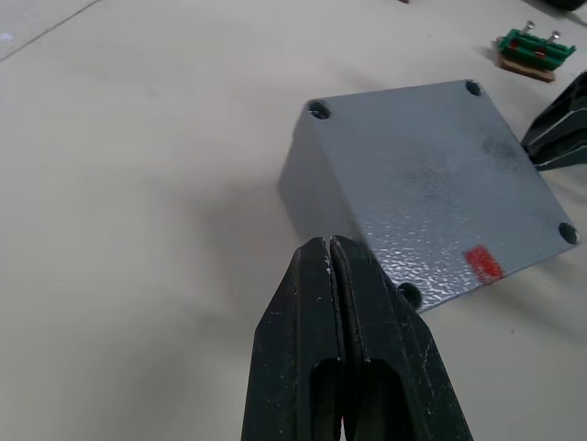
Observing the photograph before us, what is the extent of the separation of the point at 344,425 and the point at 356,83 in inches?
7.33

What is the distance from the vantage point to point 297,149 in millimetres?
135

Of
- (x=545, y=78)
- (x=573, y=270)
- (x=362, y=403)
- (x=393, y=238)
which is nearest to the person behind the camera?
(x=362, y=403)

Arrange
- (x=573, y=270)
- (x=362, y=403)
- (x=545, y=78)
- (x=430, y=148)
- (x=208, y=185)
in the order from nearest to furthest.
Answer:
1. (x=362, y=403)
2. (x=430, y=148)
3. (x=208, y=185)
4. (x=573, y=270)
5. (x=545, y=78)

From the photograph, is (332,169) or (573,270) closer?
(332,169)

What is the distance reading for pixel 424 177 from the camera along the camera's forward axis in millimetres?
120

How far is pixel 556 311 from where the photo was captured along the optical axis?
0.173 m

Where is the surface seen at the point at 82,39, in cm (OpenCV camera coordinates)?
(-10.6, -9.0, 17.7)

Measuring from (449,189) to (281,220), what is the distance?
0.070m

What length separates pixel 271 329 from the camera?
65mm

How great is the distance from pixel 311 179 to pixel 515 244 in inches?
2.82

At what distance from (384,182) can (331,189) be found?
17mm

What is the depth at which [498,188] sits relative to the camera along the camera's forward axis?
128mm

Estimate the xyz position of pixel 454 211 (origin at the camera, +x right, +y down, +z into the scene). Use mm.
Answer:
(52, -3, 118)

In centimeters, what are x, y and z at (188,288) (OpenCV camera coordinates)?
(-4.0, 2.6, 13.6)

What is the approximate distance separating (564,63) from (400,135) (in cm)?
24.9

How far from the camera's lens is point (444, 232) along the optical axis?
11.2cm

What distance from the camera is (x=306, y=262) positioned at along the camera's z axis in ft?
0.278

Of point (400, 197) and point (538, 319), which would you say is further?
point (538, 319)

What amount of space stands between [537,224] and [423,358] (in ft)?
0.305

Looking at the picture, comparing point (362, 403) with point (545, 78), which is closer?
point (362, 403)

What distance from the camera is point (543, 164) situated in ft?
0.484

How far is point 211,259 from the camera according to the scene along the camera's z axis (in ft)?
0.468
